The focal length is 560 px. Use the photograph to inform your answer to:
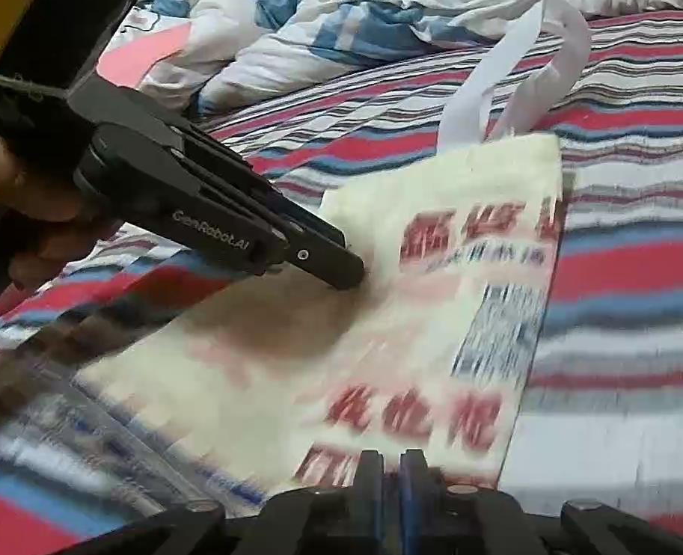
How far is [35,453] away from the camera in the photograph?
0.211 metres

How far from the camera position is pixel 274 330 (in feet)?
0.765

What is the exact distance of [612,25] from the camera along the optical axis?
1.656ft

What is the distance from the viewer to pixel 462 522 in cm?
9.1

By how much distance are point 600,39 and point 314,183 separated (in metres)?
0.337

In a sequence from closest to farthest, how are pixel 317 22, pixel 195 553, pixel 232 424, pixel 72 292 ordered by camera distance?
pixel 195 553 < pixel 232 424 < pixel 72 292 < pixel 317 22

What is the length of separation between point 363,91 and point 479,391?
0.429 metres

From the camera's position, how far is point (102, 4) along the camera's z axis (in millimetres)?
182

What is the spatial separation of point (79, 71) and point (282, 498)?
0.181 m

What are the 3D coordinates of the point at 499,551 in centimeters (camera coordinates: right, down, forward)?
(2.2, 3.9, 7.0)

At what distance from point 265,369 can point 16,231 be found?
12.8 cm

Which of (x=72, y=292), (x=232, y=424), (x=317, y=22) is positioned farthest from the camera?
(x=317, y=22)

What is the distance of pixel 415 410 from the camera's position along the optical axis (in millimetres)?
171

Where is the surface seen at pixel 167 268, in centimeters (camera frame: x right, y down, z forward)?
(-9.9, -0.6, 30.8)

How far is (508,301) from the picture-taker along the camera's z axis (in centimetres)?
19.8

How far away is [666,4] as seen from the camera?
19.80 inches

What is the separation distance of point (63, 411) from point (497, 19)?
592 mm

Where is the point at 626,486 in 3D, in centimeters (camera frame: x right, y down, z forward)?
(7.3, 5.3, 12.3)

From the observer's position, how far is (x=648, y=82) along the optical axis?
1.114 feet

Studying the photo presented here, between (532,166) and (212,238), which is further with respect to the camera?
(532,166)

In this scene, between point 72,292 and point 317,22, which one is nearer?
point 72,292

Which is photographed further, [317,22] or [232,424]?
[317,22]

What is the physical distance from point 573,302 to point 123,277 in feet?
0.846
